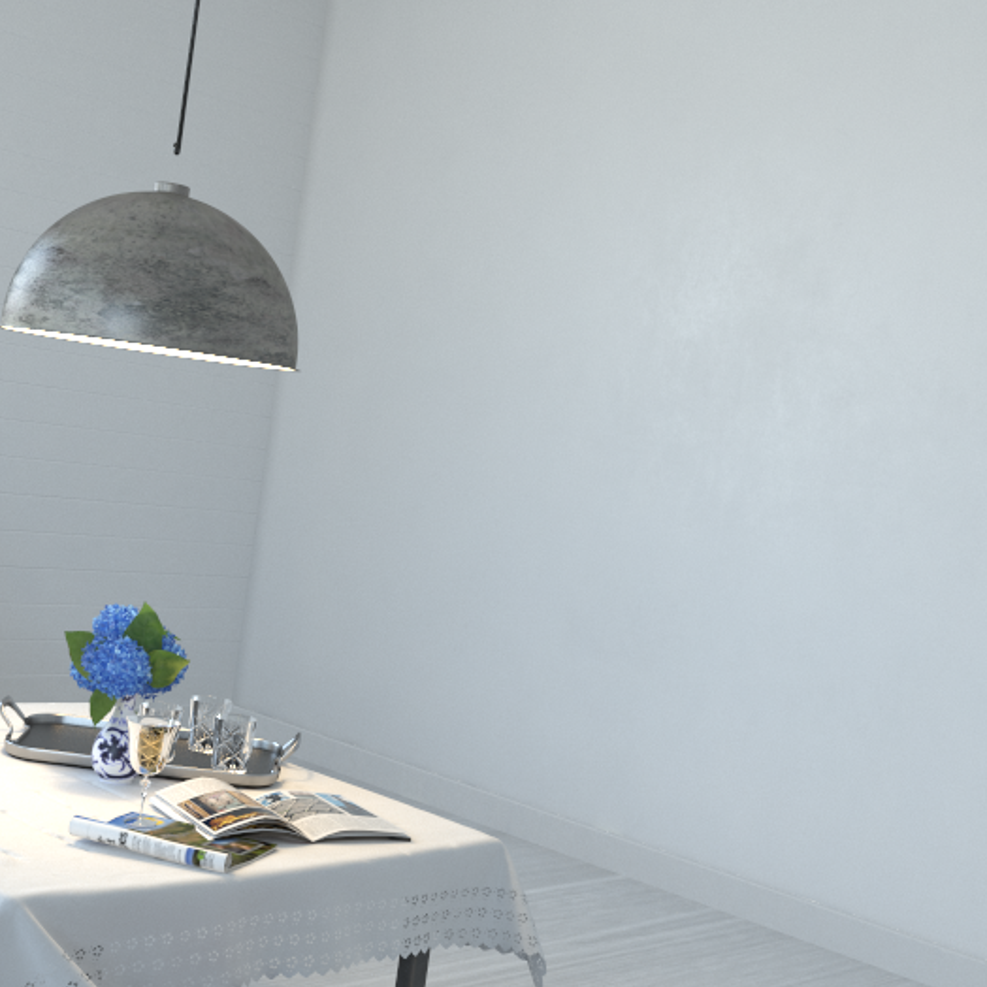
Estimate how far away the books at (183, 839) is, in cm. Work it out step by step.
Edges: (74, 817), (256, 859)
Real size ~ 33.1 cm
Apparent size = sqrt((256 - 74)**2 + (859 - 817)**2) = 187 px
Focal length ~ 1670 px
Depth = focal length * real size / apparent size = 1670 * 33.1 / 187 = 295.6 cm
